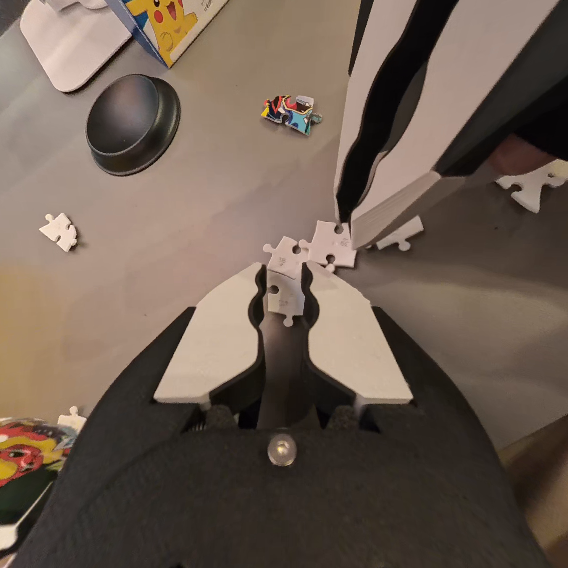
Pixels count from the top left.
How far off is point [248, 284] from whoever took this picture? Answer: Approximately 0.106 meters.
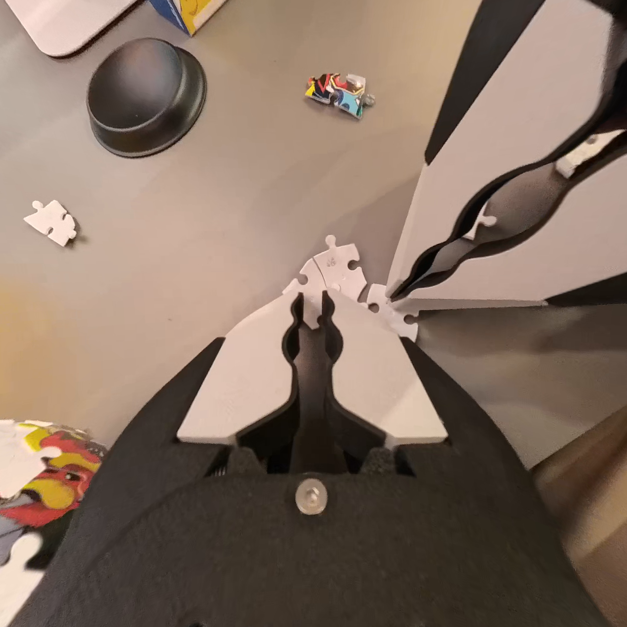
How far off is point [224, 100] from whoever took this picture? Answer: Approximately 0.180 meters.
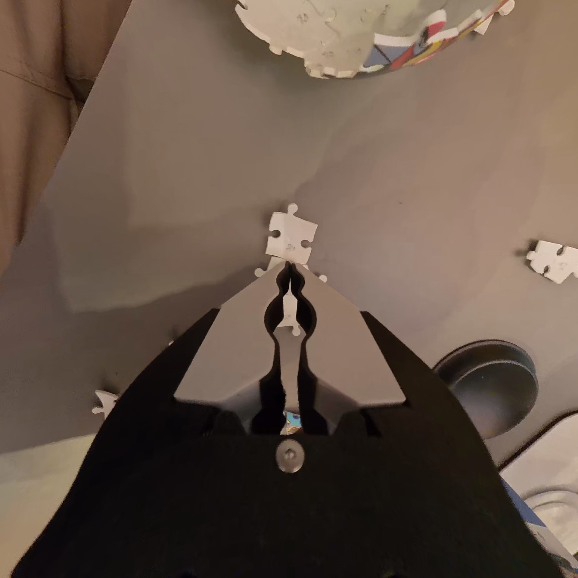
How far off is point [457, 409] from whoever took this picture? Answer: Approximately 0.062 meters.
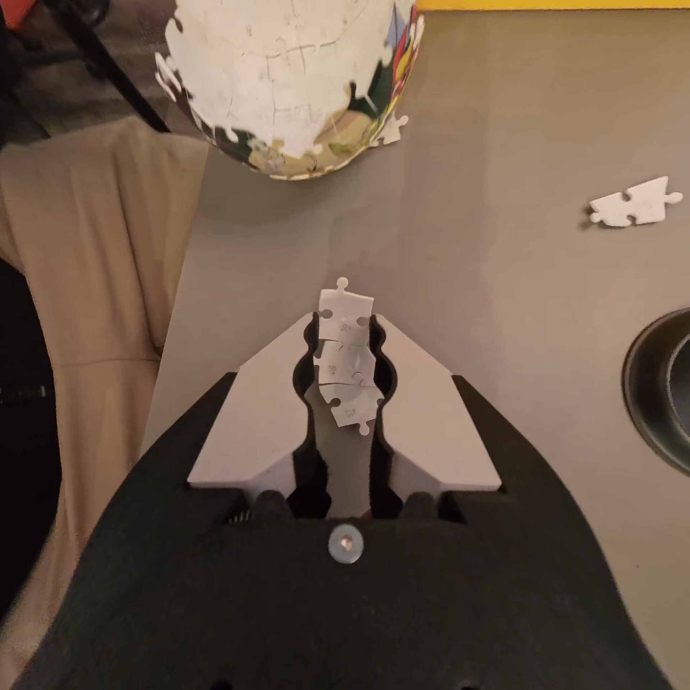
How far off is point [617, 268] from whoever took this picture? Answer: Approximately 0.162 meters.
